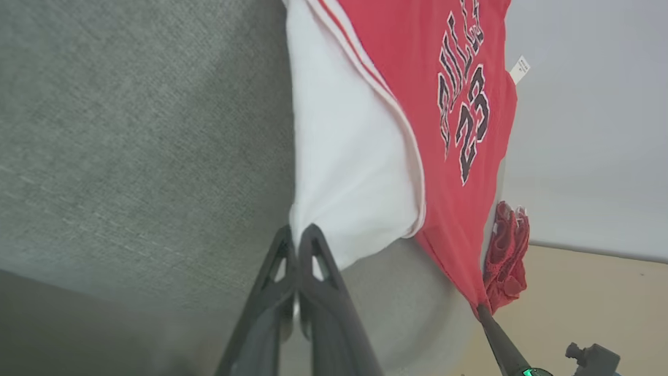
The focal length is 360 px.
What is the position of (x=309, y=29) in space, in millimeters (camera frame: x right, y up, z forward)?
(-10, 65, 151)

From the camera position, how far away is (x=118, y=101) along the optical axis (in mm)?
115

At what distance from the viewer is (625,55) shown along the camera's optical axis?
715 mm

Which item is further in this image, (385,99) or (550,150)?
(550,150)

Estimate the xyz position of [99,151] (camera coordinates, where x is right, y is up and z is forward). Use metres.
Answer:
(-0.080, 0.013, 0.113)

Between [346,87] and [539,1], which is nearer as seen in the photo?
[346,87]

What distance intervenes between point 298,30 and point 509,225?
1.822 feet

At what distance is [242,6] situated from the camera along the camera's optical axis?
142 mm

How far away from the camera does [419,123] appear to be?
0.238 meters

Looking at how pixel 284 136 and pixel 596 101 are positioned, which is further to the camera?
pixel 596 101

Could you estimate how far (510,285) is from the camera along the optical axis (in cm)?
58.3

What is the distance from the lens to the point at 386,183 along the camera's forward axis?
7.55 inches

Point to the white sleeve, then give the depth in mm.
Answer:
[347,159], 161 mm

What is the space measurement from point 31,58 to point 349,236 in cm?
13.4

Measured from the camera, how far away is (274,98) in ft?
0.549

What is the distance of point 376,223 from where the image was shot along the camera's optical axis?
187mm

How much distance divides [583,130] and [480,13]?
68.6cm
